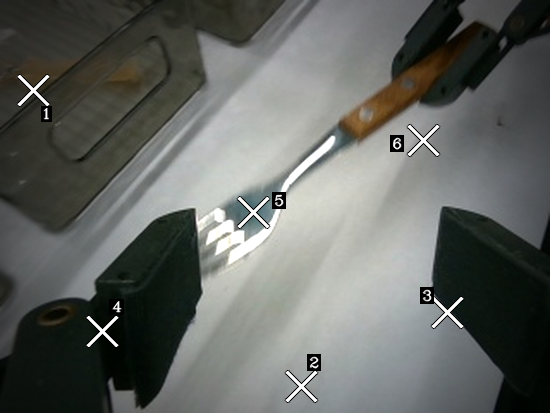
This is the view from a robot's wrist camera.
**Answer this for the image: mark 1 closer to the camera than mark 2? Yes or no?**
no

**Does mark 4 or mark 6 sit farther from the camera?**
mark 6

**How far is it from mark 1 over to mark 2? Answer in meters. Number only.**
0.268

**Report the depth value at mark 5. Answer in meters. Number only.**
0.160

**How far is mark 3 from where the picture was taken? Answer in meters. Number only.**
0.193

